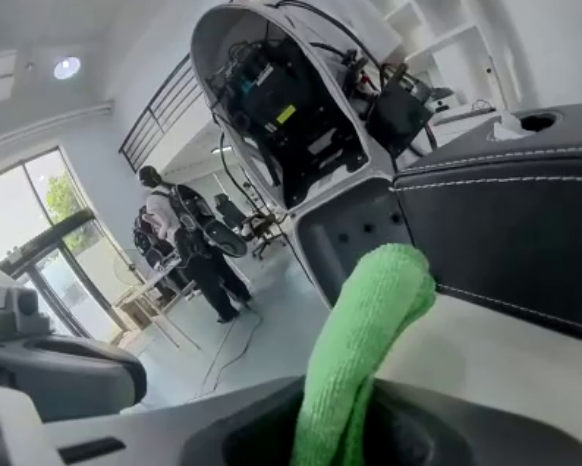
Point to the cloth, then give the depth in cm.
(355, 352), 6.3 centimetres

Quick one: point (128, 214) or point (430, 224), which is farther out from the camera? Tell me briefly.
Comparing point (128, 214) and point (430, 224), the more distant object is point (128, 214).

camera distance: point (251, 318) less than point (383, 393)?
No.

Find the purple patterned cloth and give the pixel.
I can't tell, because I don't see any purple patterned cloth.

